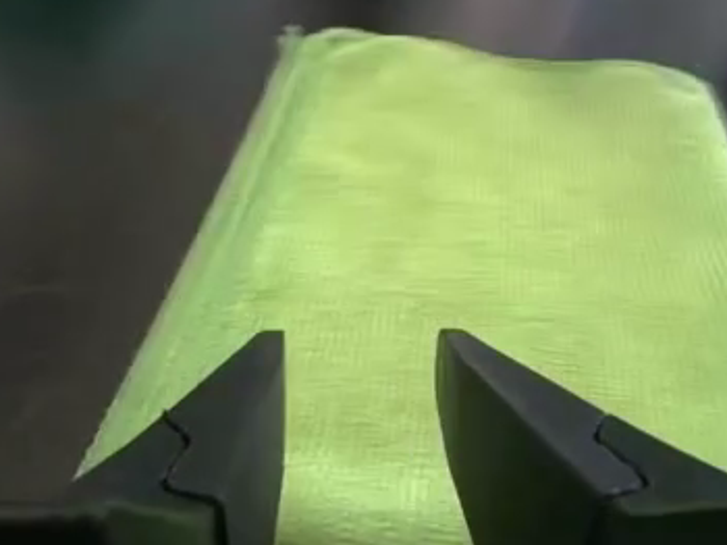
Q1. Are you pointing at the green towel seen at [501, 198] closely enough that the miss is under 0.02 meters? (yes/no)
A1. No

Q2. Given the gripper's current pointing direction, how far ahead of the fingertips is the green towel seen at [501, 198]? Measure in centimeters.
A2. 11.4 centimeters

